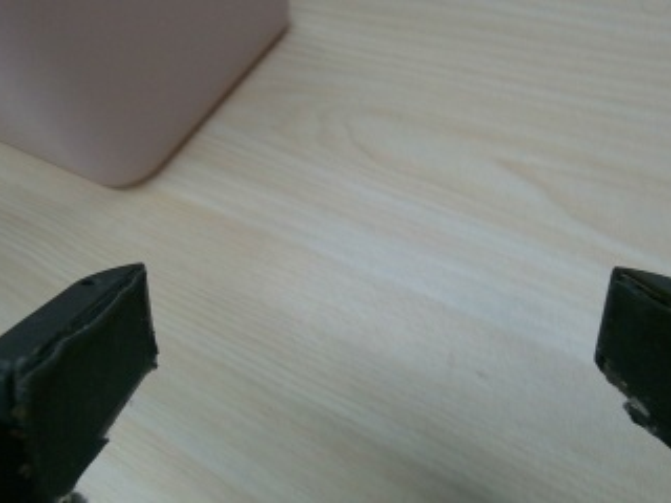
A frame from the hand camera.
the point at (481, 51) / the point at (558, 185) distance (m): 0.09
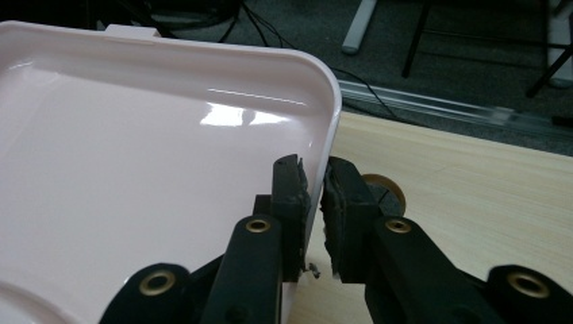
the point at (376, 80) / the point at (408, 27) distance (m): 0.35
